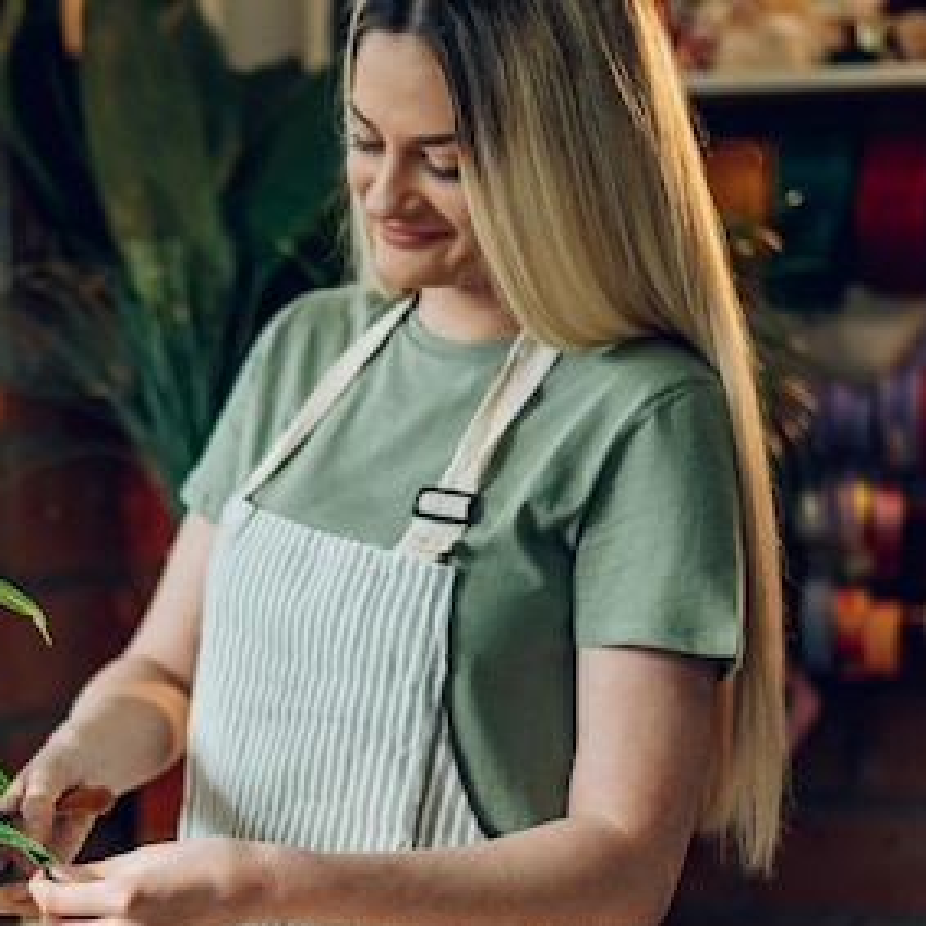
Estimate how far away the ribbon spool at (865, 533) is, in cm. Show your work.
Edges: (870, 480), (870, 576)
Real size ≈ 10.5 cm
Size in pixels = 576 - 480 = 96 px
Focal length ≈ 2760 px
Distance from the camera = focal length * real size / size in pixels = 2760 * 10.5 / 96 = 301.9 cm
